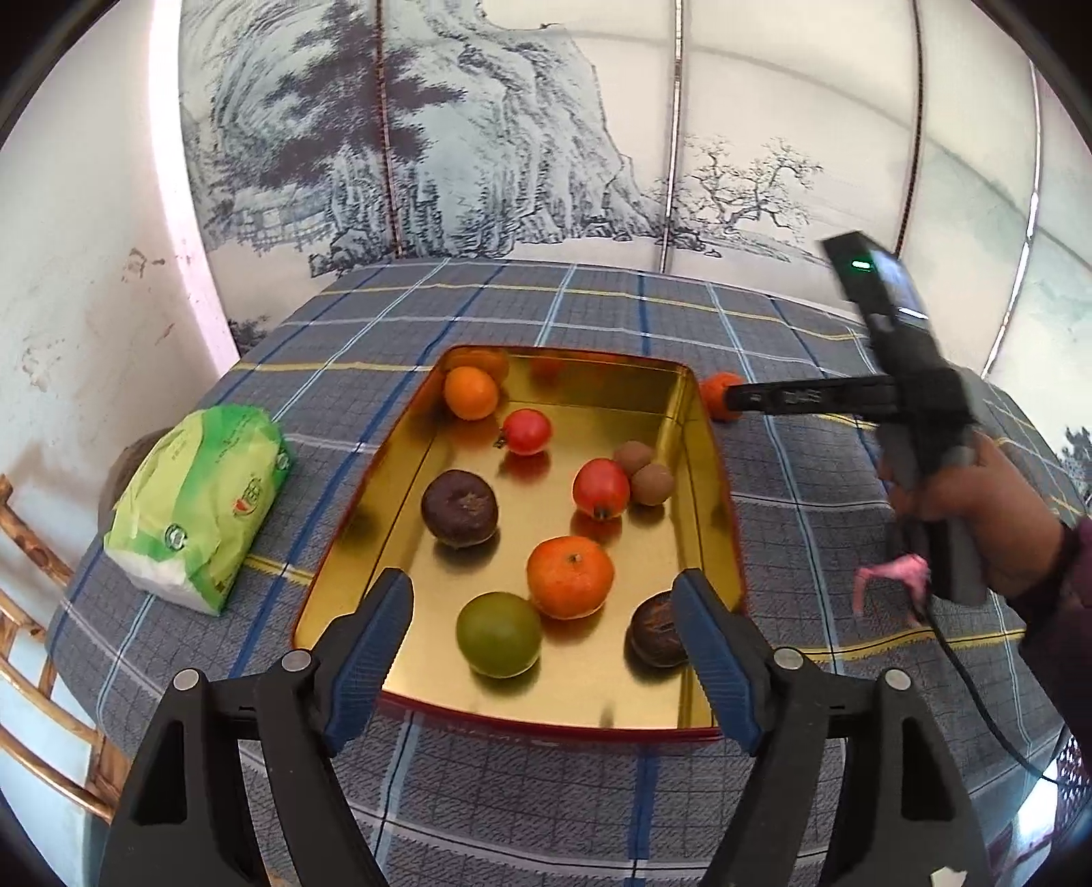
When swapping the green packet @ column 195, row 503 and the dark fruit @ column 461, row 512, which object travels toward the left of the frame: the green packet @ column 195, row 503 or the dark fruit @ column 461, row 512?
Answer: The dark fruit.
Which side of the green packet @ column 195, row 503, right or left, should a spoon go if it must sit between the green packet @ column 195, row 503 and the dark fruit @ column 461, row 512 in the picture?
Answer: Right.
